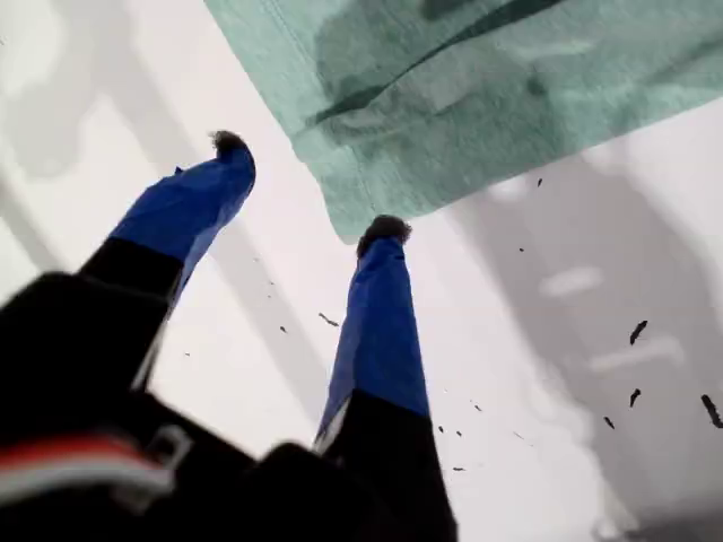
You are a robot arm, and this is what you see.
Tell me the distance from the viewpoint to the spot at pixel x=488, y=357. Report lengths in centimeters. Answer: Along the camera's viewing axis, the spot at pixel x=488, y=357 is 25 centimeters out.
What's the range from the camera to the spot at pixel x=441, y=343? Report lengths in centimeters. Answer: Along the camera's viewing axis, the spot at pixel x=441, y=343 is 26 centimeters out.
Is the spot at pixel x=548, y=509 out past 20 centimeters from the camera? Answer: Yes.
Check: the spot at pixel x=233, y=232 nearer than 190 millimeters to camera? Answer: No.
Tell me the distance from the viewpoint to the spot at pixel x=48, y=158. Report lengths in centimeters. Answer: From where the picture was taken, the spot at pixel x=48, y=158 is about 30 centimeters away.
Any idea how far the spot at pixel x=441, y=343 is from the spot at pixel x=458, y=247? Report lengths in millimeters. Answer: From the spot at pixel x=441, y=343 to the spot at pixel x=458, y=247 it is 53 millimeters.
